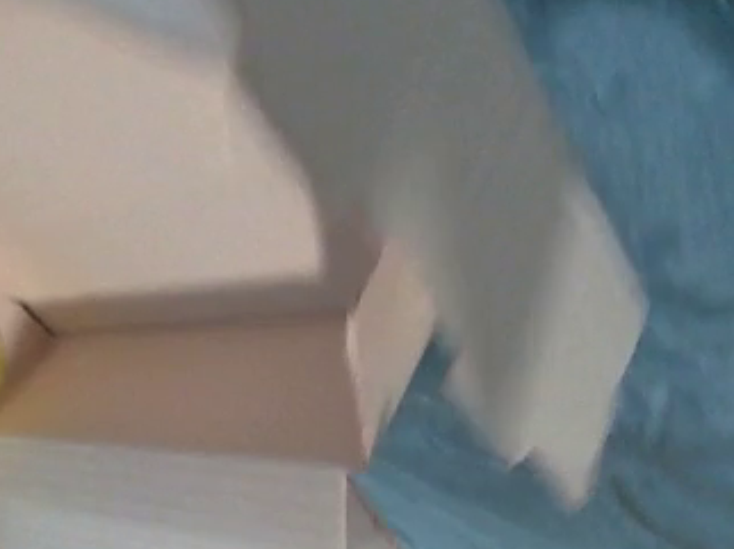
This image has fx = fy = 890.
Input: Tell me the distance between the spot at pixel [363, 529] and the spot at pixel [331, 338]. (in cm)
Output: 4.3 centimetres.
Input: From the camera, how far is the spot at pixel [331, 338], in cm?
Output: 18.5 centimetres.
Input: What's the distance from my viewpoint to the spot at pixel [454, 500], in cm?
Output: 30.6 centimetres.
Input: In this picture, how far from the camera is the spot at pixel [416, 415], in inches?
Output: 12.9 inches.
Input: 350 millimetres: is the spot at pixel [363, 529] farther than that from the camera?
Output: No.
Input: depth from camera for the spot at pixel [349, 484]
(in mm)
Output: 161 millimetres.
